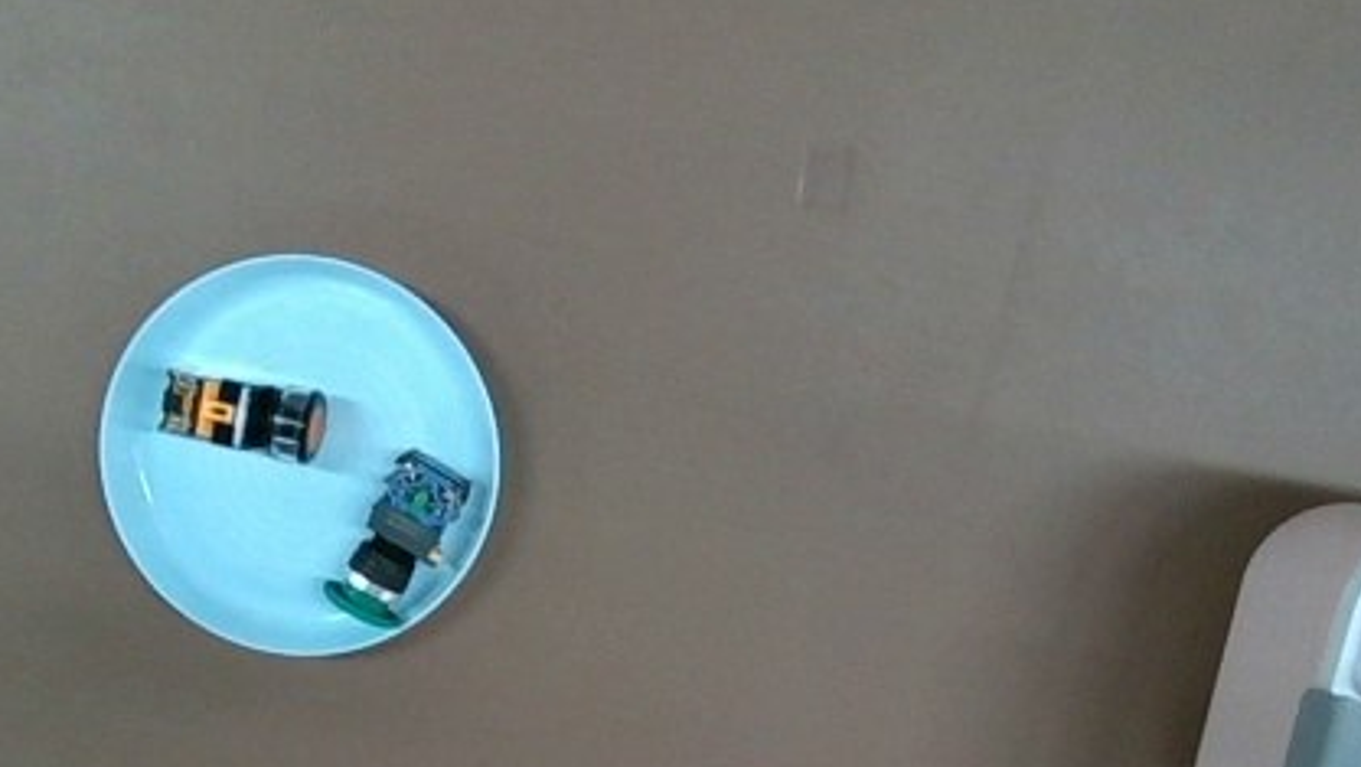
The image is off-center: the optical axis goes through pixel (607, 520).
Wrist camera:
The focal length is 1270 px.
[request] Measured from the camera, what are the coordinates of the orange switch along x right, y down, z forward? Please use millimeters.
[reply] [-162, -48, 563]
